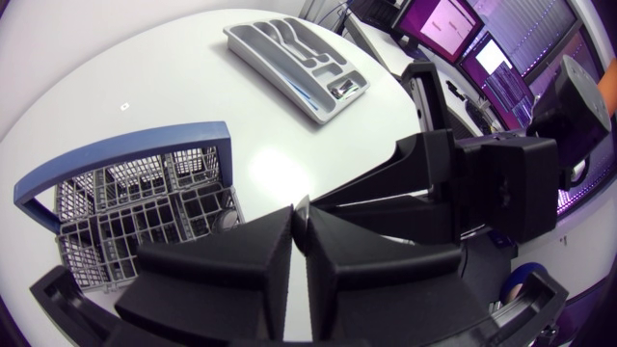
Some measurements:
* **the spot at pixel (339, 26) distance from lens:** 1.257 meters
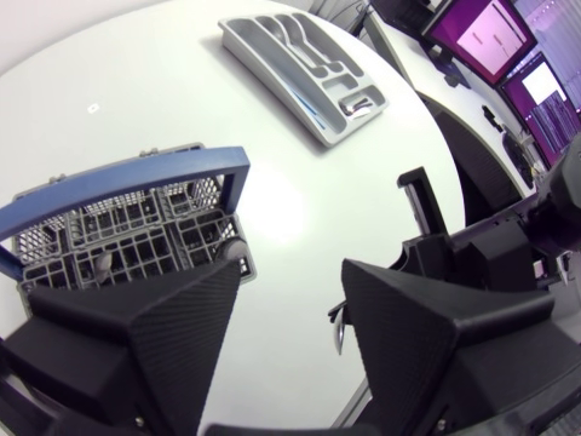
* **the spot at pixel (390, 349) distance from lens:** 0.071 meters
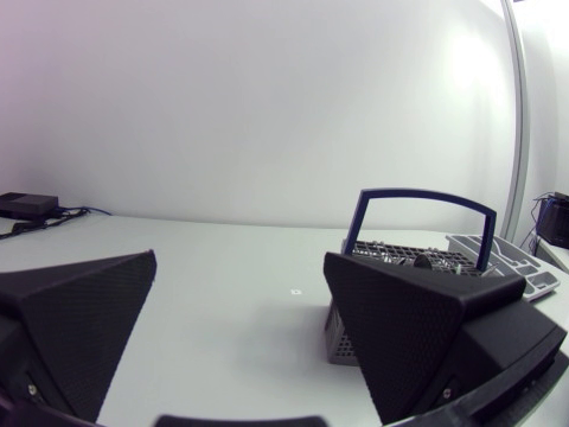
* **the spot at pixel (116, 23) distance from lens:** 0.543 meters
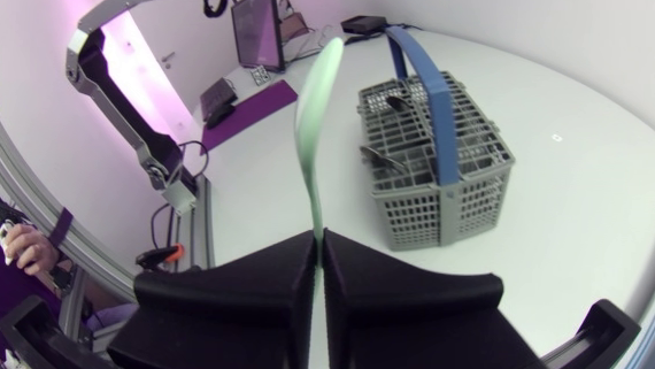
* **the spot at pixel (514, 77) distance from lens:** 0.464 meters
